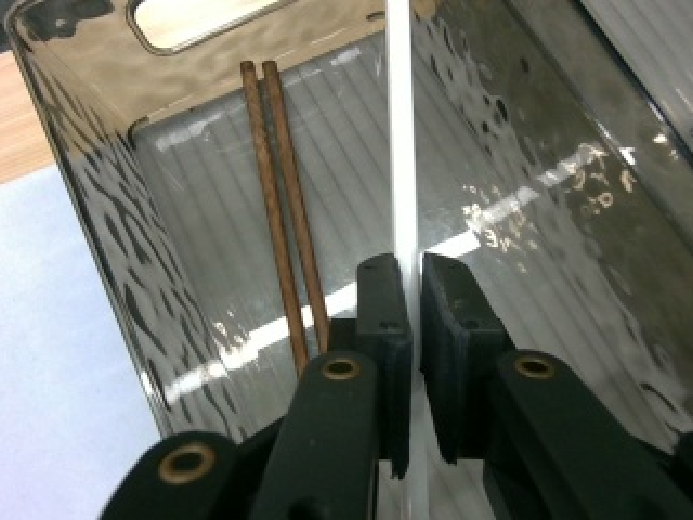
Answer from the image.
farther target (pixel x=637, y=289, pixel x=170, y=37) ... pixel x=170, y=37
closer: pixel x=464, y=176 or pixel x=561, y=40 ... pixel x=561, y=40
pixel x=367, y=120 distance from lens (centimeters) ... 22.7
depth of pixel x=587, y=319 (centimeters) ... 19.5
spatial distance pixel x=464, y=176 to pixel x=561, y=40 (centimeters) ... 7.7
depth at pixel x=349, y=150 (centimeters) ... 22.3
